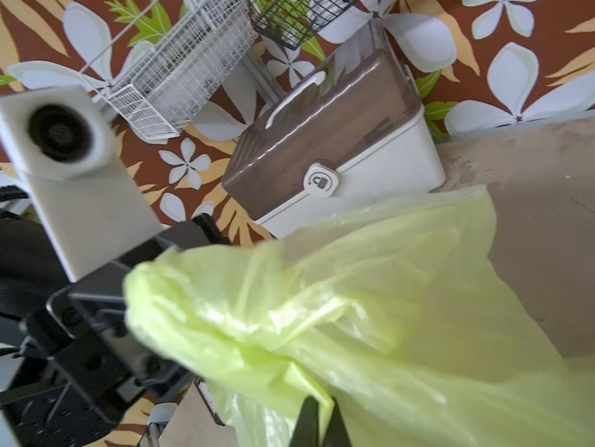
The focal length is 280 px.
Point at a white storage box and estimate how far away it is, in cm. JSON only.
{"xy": [339, 148], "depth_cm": 40.7}
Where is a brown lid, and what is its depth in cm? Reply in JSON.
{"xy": [357, 99], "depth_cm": 36.2}
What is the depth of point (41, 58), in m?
0.448
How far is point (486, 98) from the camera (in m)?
0.462
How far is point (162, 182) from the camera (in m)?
0.580
